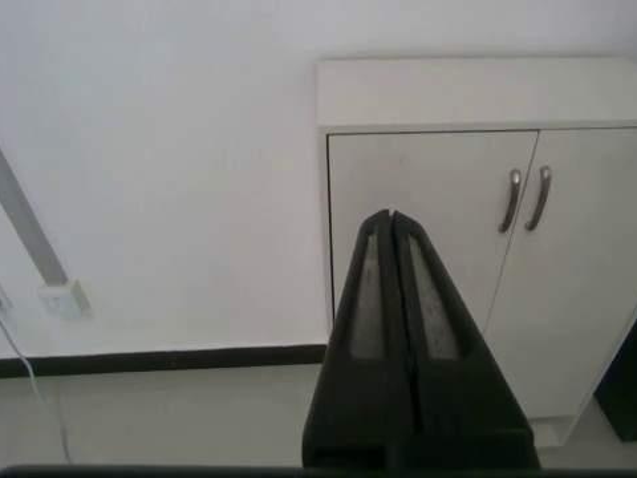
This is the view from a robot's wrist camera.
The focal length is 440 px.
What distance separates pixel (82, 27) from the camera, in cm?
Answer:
66.2
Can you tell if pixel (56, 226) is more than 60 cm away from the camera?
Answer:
yes
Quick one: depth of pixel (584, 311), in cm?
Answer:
64.2
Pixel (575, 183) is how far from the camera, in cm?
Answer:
50.4
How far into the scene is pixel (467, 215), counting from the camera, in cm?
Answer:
52.2
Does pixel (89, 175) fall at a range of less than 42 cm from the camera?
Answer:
no
